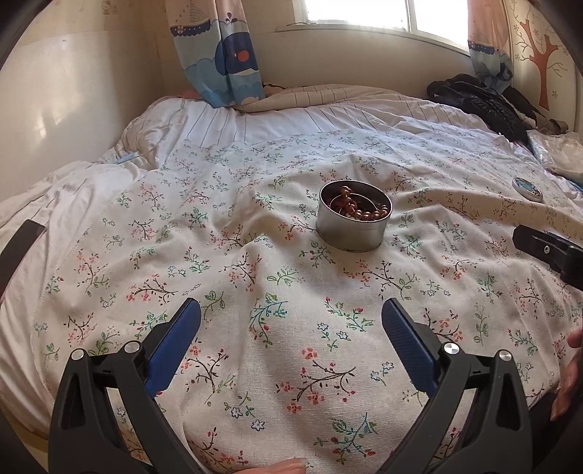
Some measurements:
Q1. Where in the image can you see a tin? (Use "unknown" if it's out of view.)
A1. column 352, row 228

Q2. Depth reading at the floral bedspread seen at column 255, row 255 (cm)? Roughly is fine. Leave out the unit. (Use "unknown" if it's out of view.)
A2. 26

